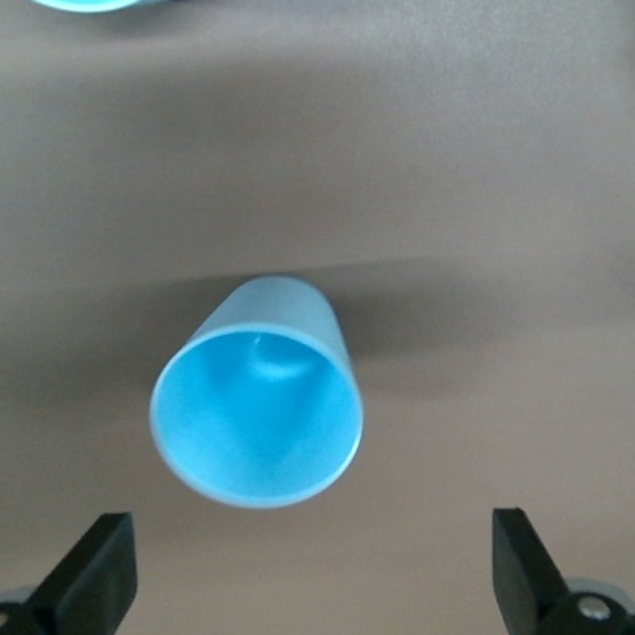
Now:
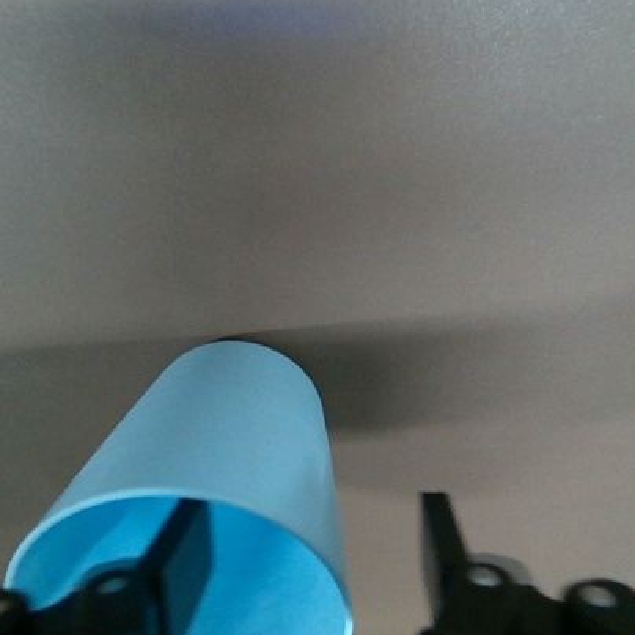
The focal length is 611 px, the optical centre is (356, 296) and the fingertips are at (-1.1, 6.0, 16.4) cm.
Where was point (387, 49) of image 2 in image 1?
[379, 79]
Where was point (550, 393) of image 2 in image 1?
[495, 316]
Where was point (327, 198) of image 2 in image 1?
[339, 178]
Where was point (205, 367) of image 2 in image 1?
[261, 285]
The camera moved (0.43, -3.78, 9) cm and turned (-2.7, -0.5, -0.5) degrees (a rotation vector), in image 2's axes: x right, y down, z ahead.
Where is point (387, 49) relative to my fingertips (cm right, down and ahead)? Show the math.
Same point in image 1: (379, 79)
Lens distortion: small
With the camera's turn undone = (379, 79) rotated by (2.7, 0.5, 0.5) degrees = (387, 46)
Shift in y = 46 − 49 = -3 px, too small to triangulate
Depth by eye ≈ 16.5 cm
Right of the camera = (x − centre x) × depth ÷ focal length = (387 − 356) × 16.5 ÷ 611 = 0.8 cm
Down from the camera = (y − centre y) × depth ÷ focal length = (49 − 296) × 16.5 ÷ 611 = -6.7 cm
Offset = (right, down, depth) − fingertips = (0.8, -6.7, 16.5) − (-1.1, 6.0, 16.4) = (1.9, -12.7, 0.1) cm
Would closing now pinch that exact spot? no
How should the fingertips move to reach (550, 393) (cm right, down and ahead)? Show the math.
Same point in image 1: (495, 316)
Lens distortion: small
With the camera's turn undone = (495, 316) rotated by (2.7, 0.5, 0.5) degrees = (500, 288)
Shift in y = 288 − 393 = -105 px
Pixels from centre = 288 − 296 = -8 px
Depth = (focal length × move down − pixels from centre × move ahead) ÷ shift = (611 × (-3.78) − (-8) × 9) ÷ (-105) = (-2309.58 − (-72)) ÷ (-105) = -2237.58 ÷ (-105) = 21.3 cm
Right of the camera = (x − centre x) × depth ÷ focal length = (550 − 356) × 21.3 ÷ 611 = 6.8 cm
Down from the camera = (y − centre y) × depth ÷ focal length = (393 − 296) × 21.3 ÷ 611 = 3.4 cm
Offset = (right, down, depth) − fingertips = (6.8, 3.4, 21.3) − (-1.1, 6.0, 16.4) = (7.9, -2.6, 4.9) cm
Would closing now pinch that exact spot? no
